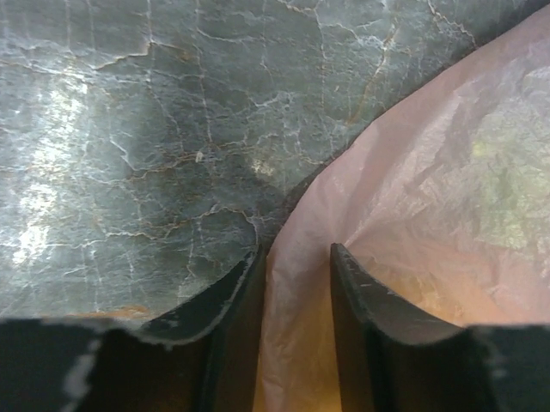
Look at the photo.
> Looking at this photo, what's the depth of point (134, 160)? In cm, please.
Around 12.8cm.
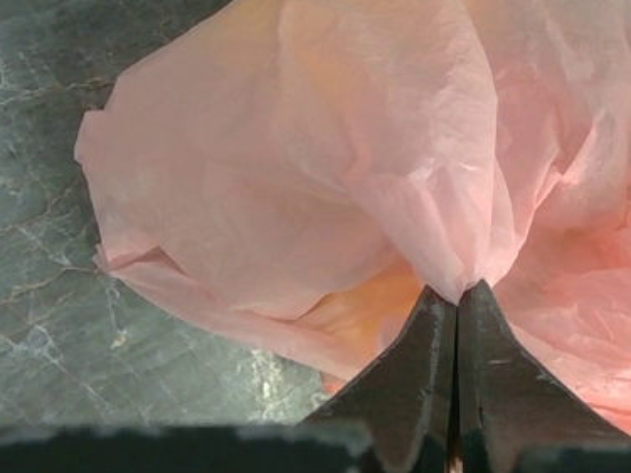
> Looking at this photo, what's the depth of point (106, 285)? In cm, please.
Around 26.3cm.
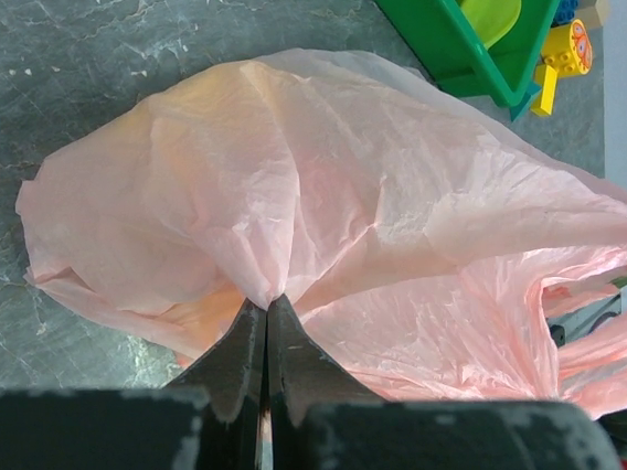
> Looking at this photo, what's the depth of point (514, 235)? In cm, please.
Around 20.0cm.
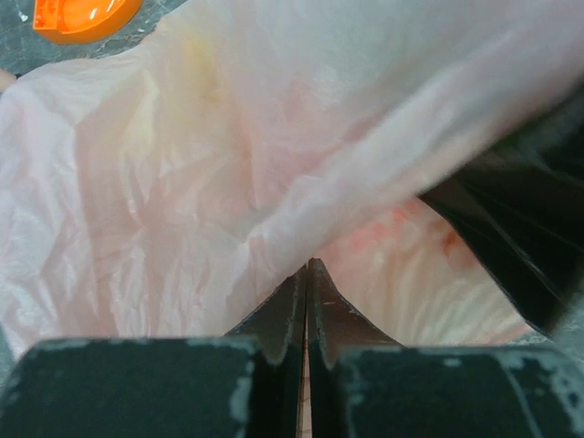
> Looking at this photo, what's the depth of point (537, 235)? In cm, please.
Around 11.5cm.
